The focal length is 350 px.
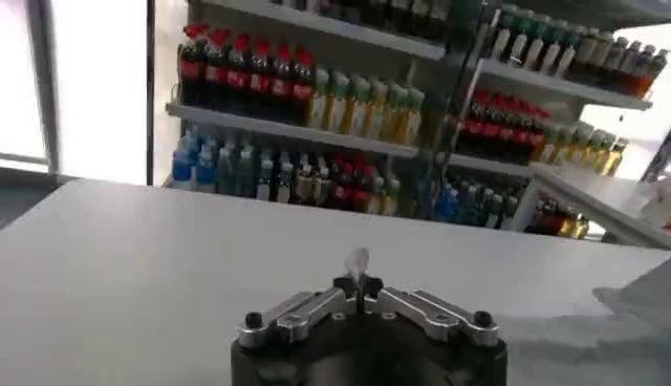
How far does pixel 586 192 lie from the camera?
103.9cm

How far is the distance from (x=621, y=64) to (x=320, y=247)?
5.247 feet

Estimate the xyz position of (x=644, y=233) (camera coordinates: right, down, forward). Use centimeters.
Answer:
(77.8, 9.1, 86.8)

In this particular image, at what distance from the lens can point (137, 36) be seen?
5.013ft

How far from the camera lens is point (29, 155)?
1.70 metres

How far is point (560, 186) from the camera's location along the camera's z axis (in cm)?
111.6

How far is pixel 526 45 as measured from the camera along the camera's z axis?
1.29m

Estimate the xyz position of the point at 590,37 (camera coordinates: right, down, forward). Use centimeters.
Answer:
(96.9, -61.0, 130.7)

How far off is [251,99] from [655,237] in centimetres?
120.3

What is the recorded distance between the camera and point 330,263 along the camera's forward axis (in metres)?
0.40

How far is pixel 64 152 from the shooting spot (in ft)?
5.53

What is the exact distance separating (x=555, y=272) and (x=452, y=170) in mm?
1133

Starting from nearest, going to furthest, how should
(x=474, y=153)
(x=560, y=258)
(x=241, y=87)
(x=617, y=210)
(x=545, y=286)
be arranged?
(x=545, y=286) → (x=560, y=258) → (x=617, y=210) → (x=241, y=87) → (x=474, y=153)

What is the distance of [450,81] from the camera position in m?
1.18

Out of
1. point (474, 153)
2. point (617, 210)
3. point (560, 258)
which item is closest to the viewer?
point (560, 258)

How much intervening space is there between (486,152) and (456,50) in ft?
1.48

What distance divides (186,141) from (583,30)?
5.048 ft

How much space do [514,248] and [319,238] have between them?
12.73 inches

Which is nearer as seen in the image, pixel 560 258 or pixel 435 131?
pixel 560 258

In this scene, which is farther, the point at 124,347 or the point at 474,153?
the point at 474,153

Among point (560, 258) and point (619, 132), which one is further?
point (619, 132)

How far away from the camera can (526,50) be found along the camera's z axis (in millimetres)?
1290

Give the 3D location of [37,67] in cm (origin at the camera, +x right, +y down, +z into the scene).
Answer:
(-131.0, -56.8, 150.4)
